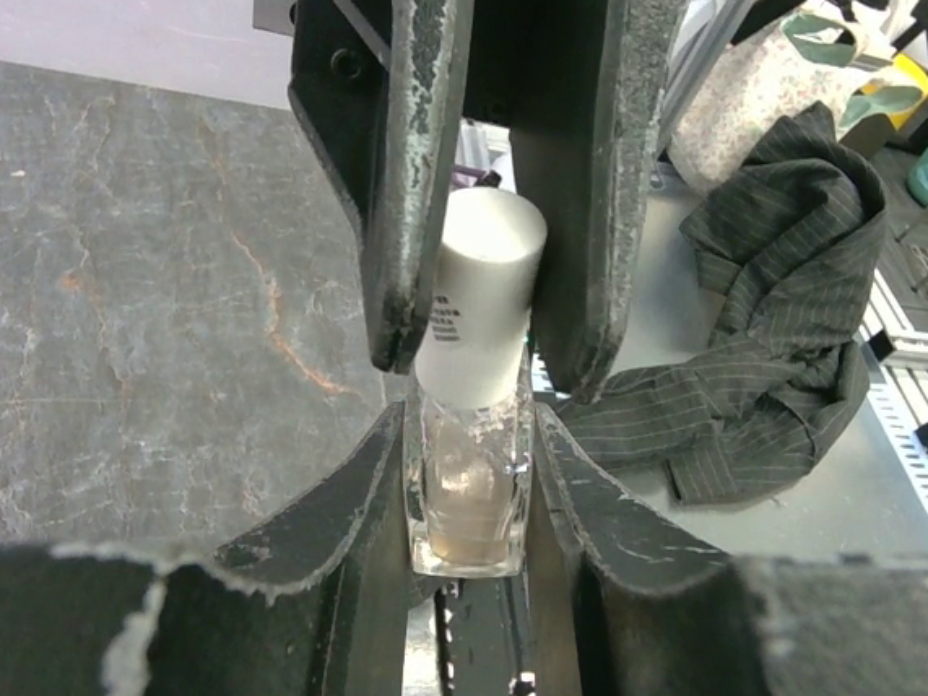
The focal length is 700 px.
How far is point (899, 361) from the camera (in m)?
0.76
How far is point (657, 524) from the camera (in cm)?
8.7
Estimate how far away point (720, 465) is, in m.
0.57
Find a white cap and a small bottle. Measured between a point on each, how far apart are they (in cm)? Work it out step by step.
White cap: pixel (494, 221), depth: about 9.1 cm
Small bottle: pixel (470, 415), depth: about 10.9 cm
Gap across the image: about 2.7 cm
Depth gap = 10.9 - 9.1 = 1.8 cm
Total distance = sqrt(gap across the image^2 + depth gap^2) = sqrt(2.7^2 + 1.8^2) = 3.2 cm
